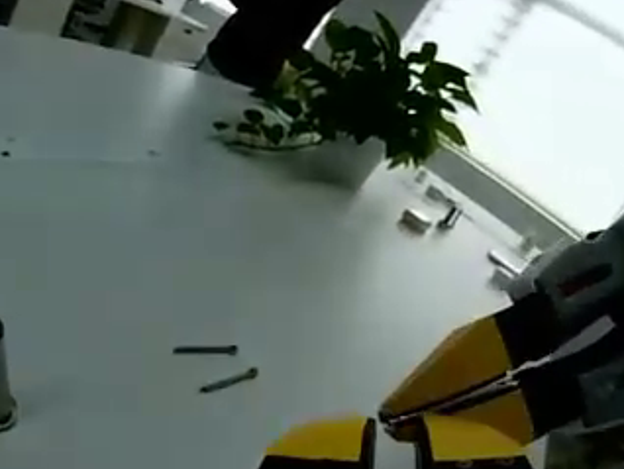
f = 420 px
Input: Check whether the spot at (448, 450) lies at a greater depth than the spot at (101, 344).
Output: nope
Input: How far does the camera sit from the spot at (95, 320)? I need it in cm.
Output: 25.7
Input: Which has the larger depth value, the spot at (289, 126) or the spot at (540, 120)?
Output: spot at (540, 120)
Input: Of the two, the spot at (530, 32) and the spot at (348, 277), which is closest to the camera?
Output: spot at (348, 277)
